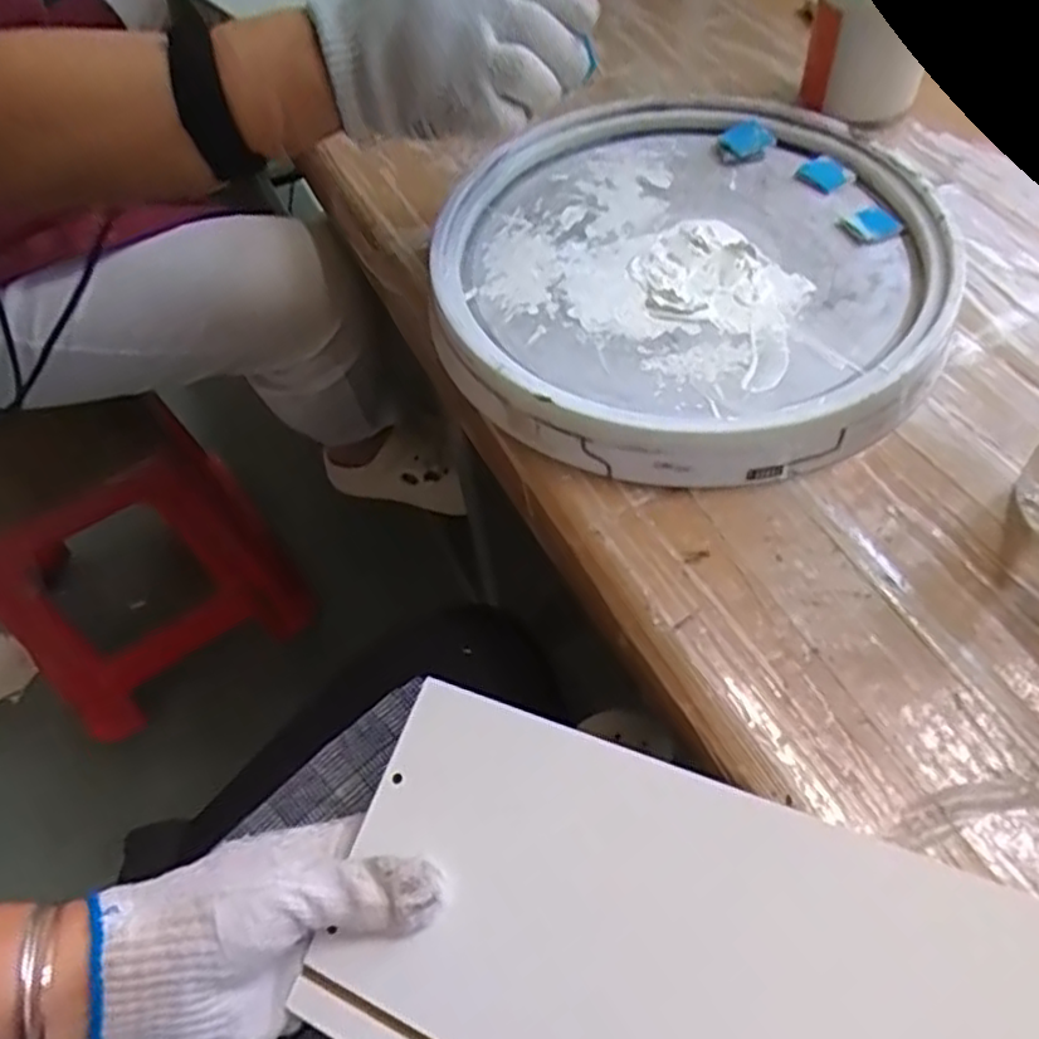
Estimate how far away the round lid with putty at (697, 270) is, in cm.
47.1
